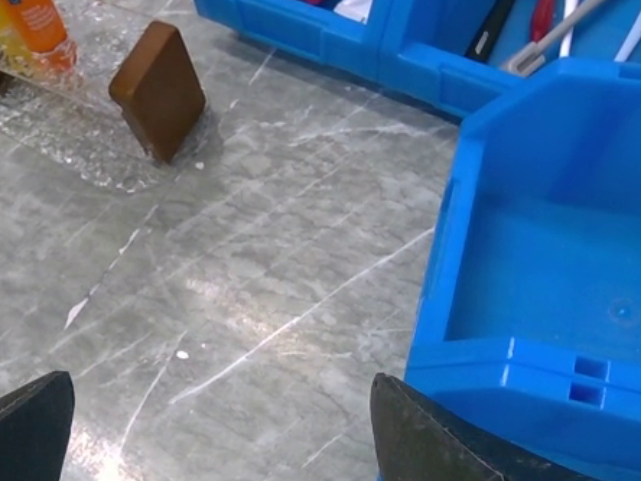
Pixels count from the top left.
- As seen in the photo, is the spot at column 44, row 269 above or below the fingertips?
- In the photo, the spot at column 44, row 269 is above the fingertips.
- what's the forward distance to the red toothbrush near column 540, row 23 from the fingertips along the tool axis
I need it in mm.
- Estimated 320 mm.
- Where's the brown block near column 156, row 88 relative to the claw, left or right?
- Hmm, left.
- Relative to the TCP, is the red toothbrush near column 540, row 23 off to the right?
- Yes
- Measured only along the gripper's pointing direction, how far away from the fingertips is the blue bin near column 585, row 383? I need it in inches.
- Something like 1.6 in.
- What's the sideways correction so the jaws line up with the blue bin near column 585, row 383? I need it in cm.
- It's 14.1 cm to the right.
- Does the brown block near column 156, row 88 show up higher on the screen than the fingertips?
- Yes.
